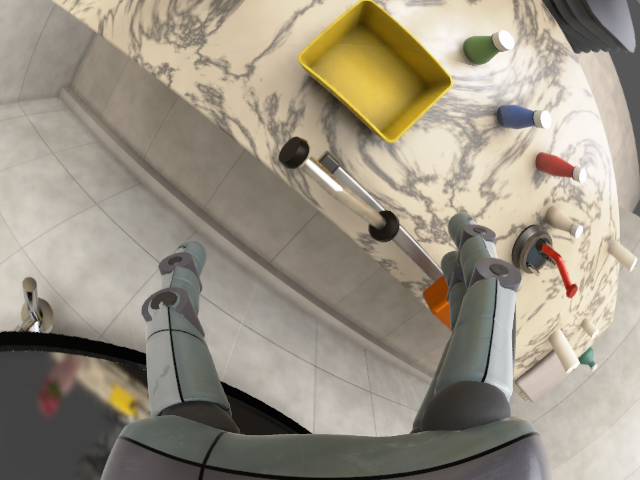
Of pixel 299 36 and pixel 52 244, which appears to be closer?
pixel 299 36

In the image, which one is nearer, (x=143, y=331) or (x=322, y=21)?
(x=322, y=21)

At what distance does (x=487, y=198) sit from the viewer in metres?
0.38

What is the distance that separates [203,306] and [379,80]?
102.6 centimetres

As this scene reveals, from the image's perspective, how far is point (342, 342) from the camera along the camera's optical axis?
1.53 m

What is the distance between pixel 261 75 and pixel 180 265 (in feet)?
1.08

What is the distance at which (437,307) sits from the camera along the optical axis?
296 mm

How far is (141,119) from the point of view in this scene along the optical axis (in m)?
1.06

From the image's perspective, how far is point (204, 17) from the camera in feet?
0.84

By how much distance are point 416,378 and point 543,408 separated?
1172mm

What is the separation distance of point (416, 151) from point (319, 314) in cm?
131.4

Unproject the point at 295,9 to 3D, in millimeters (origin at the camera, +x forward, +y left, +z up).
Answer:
(259, 36, 343)

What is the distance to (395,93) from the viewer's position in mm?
312

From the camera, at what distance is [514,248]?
16.51 inches

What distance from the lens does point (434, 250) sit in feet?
1.41

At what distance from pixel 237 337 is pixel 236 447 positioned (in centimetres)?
109.2

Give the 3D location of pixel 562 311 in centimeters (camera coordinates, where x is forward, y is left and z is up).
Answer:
(52.6, -80.4, -23.7)

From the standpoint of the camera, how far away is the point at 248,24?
0.880 ft

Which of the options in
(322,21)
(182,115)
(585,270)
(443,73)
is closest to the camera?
(443,73)

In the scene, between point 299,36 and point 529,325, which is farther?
point 529,325

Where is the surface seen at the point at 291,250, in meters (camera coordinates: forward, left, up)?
(1.409, 0.161, -0.059)

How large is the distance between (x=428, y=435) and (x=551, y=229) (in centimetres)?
64.3

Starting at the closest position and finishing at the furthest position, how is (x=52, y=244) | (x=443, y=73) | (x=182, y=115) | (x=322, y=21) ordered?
1. (x=443, y=73)
2. (x=322, y=21)
3. (x=52, y=244)
4. (x=182, y=115)
